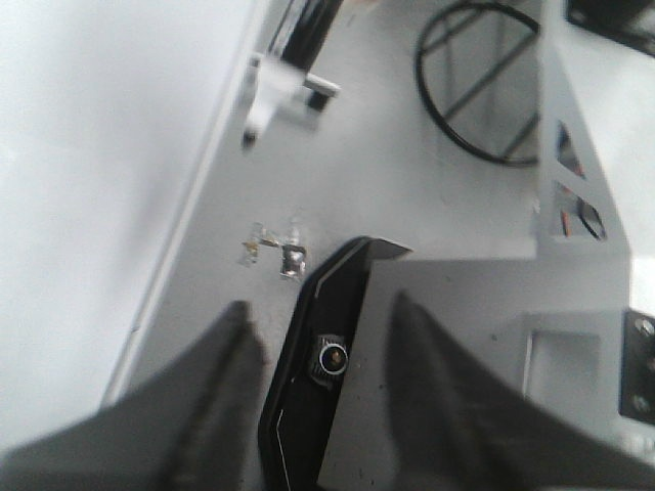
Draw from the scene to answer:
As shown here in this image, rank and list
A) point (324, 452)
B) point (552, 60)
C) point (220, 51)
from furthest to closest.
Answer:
point (324, 452)
point (552, 60)
point (220, 51)

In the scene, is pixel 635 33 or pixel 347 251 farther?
pixel 347 251

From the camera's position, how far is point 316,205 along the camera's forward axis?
113.5cm

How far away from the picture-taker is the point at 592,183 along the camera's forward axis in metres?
0.46

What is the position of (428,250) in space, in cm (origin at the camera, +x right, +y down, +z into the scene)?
(23.5, 6.4, 117.9)

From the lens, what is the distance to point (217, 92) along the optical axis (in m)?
0.40

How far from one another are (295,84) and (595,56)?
0.34m

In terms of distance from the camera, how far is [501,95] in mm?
1363

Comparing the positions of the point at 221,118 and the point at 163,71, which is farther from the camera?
the point at 221,118

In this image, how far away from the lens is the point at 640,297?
0.46 m

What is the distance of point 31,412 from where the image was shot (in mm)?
285

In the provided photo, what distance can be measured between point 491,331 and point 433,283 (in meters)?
0.15

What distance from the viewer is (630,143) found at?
1.457 ft

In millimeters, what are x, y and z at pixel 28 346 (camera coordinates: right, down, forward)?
(-164, 67, 276)

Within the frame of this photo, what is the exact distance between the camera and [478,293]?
637 millimetres

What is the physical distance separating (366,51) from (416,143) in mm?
272

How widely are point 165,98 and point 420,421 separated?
0.31 metres

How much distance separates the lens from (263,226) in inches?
42.78

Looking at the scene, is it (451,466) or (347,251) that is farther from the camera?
(347,251)

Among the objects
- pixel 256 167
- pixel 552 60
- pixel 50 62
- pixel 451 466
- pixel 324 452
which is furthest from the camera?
pixel 256 167

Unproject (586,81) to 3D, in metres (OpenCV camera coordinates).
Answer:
(0.215, -0.118, 0.422)

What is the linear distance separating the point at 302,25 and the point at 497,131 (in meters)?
1.26

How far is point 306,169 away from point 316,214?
0.361 feet
